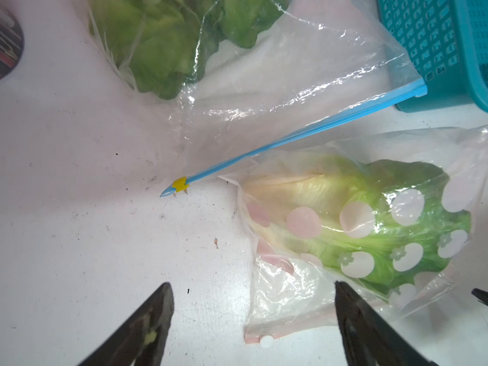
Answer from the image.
* **the teal basket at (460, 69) alignment move from the gripper axis:** 184 mm to the right and 88 mm up.
* **the teal basket depth along approach from the gripper tips:** 141 mm.
